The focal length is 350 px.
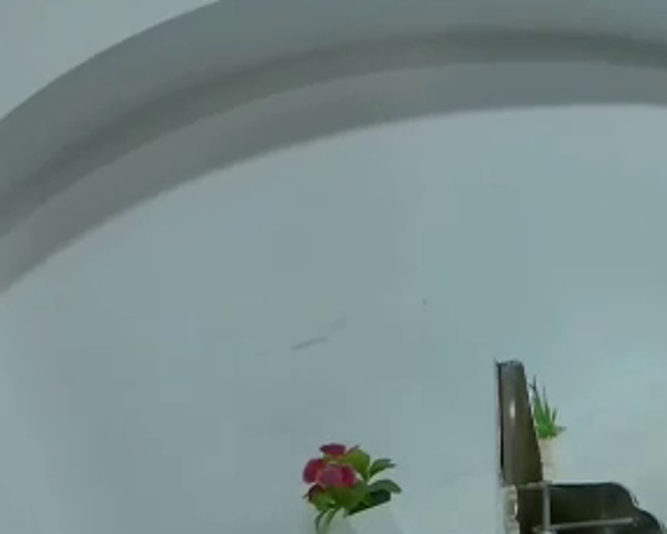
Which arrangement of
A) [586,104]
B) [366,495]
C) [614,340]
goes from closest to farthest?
[366,495], [614,340], [586,104]

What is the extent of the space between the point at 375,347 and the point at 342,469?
193 mm

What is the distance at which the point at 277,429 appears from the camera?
537mm

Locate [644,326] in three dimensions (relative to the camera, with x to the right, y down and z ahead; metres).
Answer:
(0.577, 0.080, 0.493)

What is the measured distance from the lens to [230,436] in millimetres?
544

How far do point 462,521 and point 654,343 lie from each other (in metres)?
0.522

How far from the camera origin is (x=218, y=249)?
59.2cm

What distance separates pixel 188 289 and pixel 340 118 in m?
0.348

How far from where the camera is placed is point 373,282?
21.95 inches

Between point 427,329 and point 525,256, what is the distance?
209 millimetres

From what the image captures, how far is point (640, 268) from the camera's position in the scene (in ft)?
1.687

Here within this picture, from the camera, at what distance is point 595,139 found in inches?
22.42

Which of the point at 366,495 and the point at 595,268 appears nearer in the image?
the point at 366,495

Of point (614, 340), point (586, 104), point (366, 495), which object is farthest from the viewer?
point (586, 104)

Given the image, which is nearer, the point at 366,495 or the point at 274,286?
the point at 366,495

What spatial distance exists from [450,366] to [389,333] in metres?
0.109

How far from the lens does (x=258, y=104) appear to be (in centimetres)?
62.8

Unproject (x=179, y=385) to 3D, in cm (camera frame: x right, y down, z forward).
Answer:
(-24.9, 16.7, 56.6)

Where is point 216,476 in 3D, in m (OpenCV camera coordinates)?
(-0.210, 0.311, 0.537)

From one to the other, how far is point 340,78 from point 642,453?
0.755m

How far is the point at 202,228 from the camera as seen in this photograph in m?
0.601

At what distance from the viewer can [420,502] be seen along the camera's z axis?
46.3 cm
